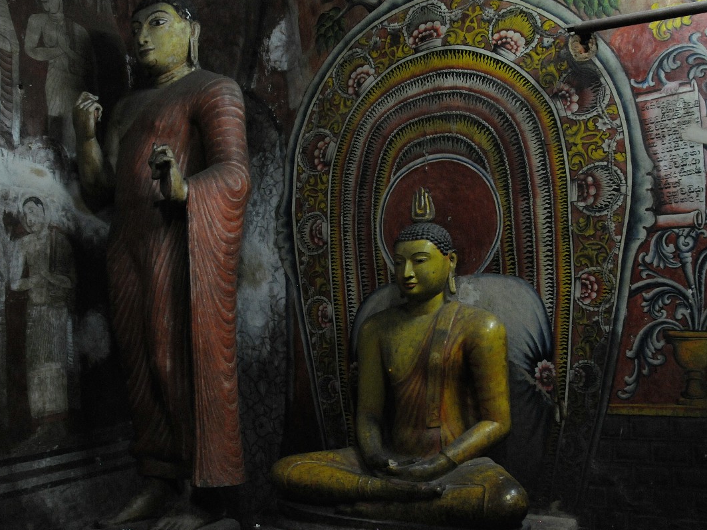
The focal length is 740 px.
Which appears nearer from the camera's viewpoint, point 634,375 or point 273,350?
point 634,375

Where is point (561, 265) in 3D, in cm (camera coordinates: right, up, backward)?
(96, 0, -340)

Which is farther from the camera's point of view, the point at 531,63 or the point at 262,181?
the point at 262,181

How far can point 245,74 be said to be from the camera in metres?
4.24

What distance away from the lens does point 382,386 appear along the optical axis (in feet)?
11.1

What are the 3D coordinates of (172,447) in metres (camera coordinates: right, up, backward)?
(-0.81, -0.81, -3.27)

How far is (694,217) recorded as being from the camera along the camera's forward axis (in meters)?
3.15

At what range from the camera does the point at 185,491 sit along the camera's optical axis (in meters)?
3.25

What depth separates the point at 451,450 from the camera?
2996mm

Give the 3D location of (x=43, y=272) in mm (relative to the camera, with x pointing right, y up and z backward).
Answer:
(-1588, -38, -3758)

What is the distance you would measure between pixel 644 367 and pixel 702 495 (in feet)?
1.83

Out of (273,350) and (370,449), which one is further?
(273,350)

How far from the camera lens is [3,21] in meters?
3.70

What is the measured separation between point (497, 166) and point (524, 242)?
0.39 m

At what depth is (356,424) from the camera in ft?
10.9

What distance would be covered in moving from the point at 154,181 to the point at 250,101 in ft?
3.63

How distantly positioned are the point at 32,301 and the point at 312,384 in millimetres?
1488

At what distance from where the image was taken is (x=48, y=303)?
3.76 meters

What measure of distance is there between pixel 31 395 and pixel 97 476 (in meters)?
0.58

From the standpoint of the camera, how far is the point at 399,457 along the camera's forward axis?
322cm

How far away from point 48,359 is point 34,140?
113 cm
